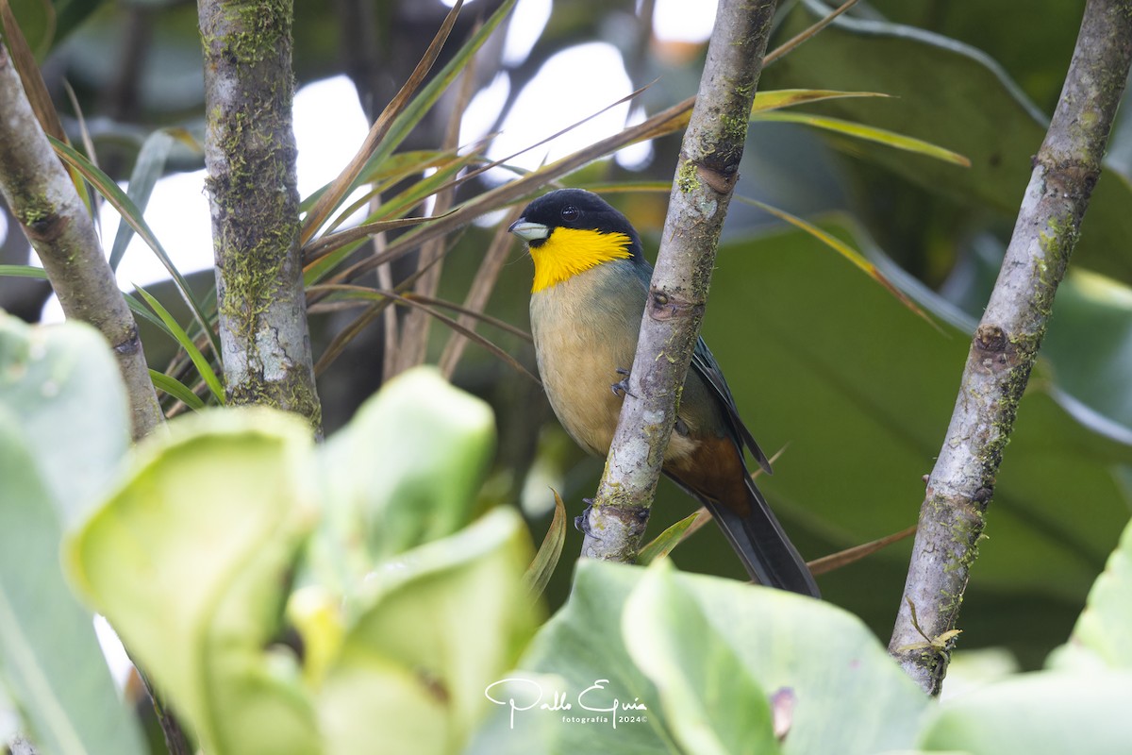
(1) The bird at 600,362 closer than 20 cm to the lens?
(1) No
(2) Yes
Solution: (1)
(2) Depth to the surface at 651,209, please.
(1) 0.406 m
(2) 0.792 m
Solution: (2)
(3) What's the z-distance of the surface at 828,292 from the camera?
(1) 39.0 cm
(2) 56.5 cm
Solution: (2)
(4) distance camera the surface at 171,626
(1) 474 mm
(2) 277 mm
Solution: (2)
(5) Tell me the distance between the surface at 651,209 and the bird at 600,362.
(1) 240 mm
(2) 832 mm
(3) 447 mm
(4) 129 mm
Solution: (1)
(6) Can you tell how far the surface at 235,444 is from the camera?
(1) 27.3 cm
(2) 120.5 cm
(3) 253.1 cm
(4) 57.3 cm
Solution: (1)
